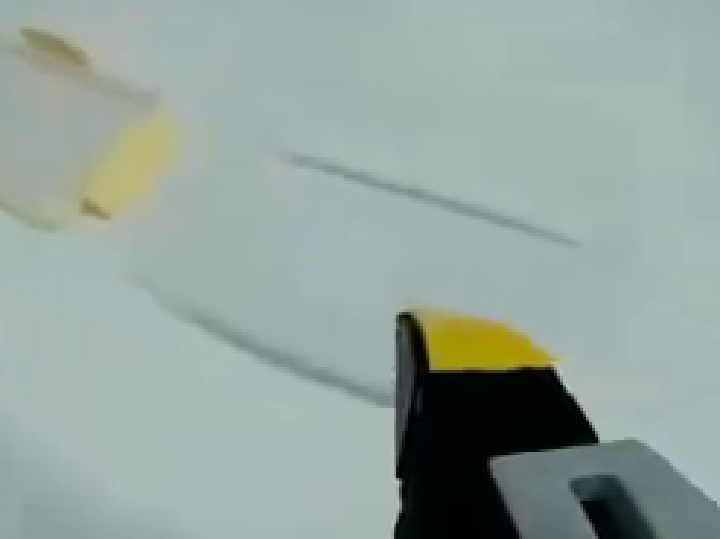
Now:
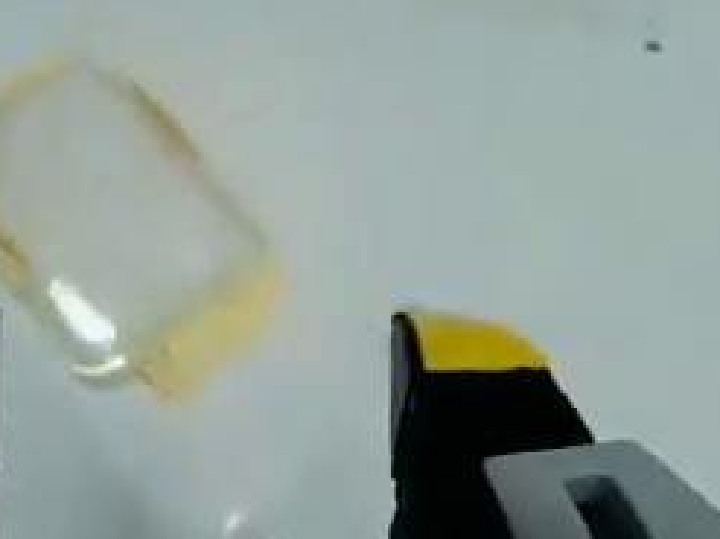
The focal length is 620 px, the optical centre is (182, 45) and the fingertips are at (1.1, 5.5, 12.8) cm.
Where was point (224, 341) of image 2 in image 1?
[140, 166]
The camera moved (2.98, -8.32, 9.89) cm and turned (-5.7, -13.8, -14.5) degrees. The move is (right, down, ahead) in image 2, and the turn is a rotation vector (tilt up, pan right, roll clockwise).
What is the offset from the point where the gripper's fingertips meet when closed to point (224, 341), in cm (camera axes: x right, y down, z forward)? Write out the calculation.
Match in image 1: (140, 166)
Lens distortion: too large to triangulate
Estimated depth: about 23.0 cm
Right of the camera: about 1.7 cm
Down from the camera: about 12.0 cm
Offset = (right, down, depth) - fingertips = (1.7, 12.0, 23.0) - (1.1, 5.5, 12.8) = (0.6, 6.5, 10.2) cm
Between the fingers? no
